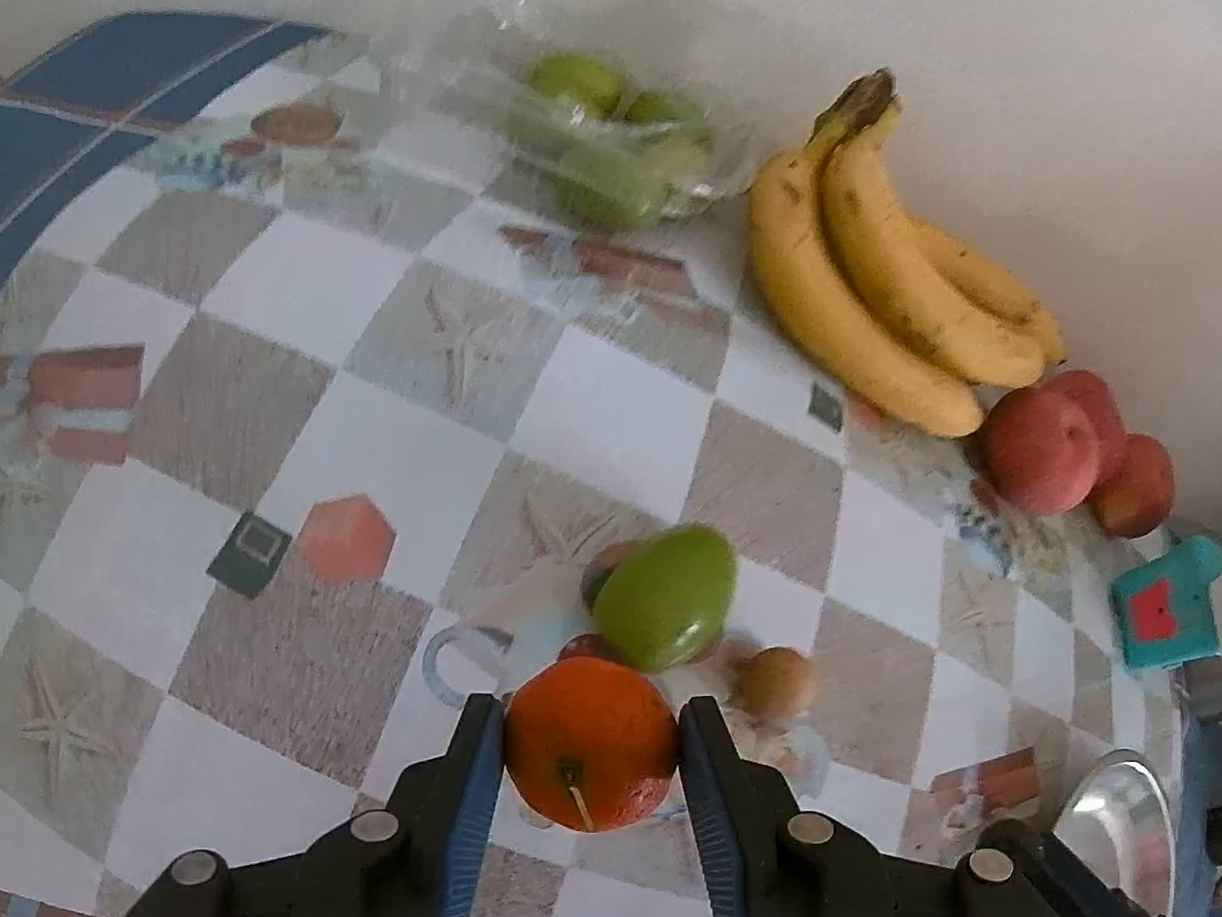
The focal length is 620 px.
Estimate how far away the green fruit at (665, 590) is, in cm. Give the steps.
Physical size ≈ 3.6 cm
Endpoints: (635, 549), (707, 646)
Apparent size = √((707 - 635)² + (646 - 549)²) = 121 px
Distance from the camera = focal length · physical size / apparent size = 620 · 3.6 / 121 = 18.4 cm
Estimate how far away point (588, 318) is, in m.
0.235
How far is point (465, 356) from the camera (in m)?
0.212
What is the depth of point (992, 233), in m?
0.286
